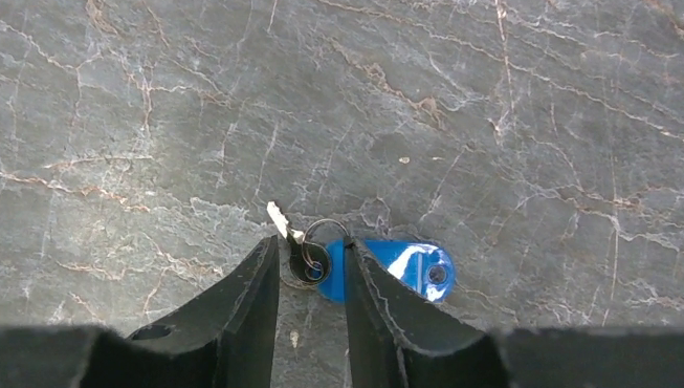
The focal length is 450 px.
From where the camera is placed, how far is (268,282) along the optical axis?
0.113m

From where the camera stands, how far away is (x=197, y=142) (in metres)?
0.157

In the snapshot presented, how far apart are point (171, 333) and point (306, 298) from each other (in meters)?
0.091

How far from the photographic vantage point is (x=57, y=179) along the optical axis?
0.149 m

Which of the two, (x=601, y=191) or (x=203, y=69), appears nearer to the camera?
(x=203, y=69)

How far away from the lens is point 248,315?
8.4cm

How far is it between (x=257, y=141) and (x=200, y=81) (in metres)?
0.029

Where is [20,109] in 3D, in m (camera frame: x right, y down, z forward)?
(-0.110, -0.029, 0.148)

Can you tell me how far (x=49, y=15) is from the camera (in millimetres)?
151

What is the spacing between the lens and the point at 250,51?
16.1cm

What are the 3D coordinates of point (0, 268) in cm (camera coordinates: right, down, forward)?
(-11.5, 2.5, 14.4)

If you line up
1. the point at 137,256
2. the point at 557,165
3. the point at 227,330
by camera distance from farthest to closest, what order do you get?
1. the point at 557,165
2. the point at 137,256
3. the point at 227,330

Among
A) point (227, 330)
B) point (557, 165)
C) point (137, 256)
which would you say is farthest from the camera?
point (557, 165)

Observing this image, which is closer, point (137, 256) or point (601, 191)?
point (137, 256)

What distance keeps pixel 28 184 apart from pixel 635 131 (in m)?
0.224

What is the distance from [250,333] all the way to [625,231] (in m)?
0.159

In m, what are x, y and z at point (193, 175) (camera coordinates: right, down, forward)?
(-0.052, -0.006, 0.156)

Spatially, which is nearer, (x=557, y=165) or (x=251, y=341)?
(x=251, y=341)

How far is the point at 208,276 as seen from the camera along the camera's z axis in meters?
0.155

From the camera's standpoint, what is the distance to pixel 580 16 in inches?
7.13

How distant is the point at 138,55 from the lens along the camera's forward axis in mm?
155

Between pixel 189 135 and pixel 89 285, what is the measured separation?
0.201 feet

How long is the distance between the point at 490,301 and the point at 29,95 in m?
0.179
